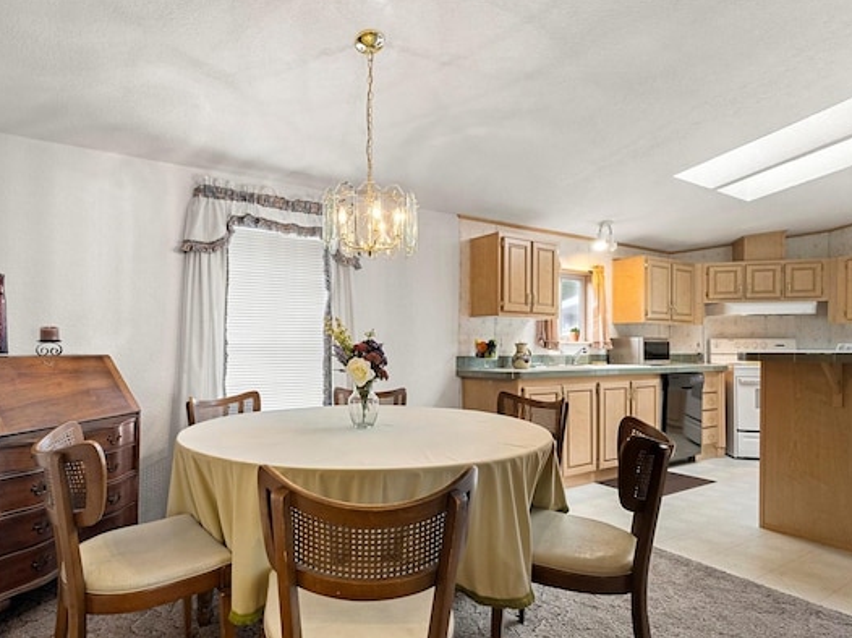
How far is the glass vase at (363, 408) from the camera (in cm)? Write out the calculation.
Edges: (365, 387), (365, 428)
Real size: about 18.0 cm
Size in pixels = 428 - 387 = 41 px
Focal length: about 510 px
Depth = focal length * real size / size in pixels = 510 * 18.0 / 41 = 223.9 cm
